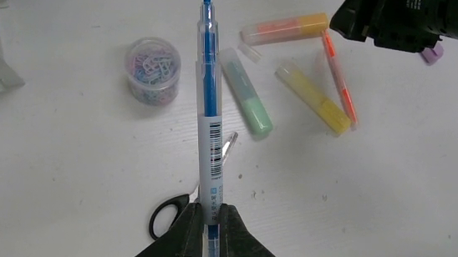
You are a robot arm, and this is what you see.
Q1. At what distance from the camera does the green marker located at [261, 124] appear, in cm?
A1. The distance between the lens and the green marker located at [261, 124] is 39.3 cm.

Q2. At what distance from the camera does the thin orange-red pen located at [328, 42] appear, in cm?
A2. The distance between the lens and the thin orange-red pen located at [328, 42] is 44.1 cm.

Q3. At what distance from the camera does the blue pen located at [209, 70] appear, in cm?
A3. The distance between the lens and the blue pen located at [209, 70] is 11.9 cm.

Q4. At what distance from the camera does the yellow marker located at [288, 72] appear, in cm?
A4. The distance between the lens and the yellow marker located at [288, 72] is 41.7 cm.

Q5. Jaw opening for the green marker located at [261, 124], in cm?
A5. Width-wise, the green marker located at [261, 124] comes in at 2.5 cm.

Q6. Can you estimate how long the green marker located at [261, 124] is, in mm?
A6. A ruler laid along the green marker located at [261, 124] would read about 120 mm.

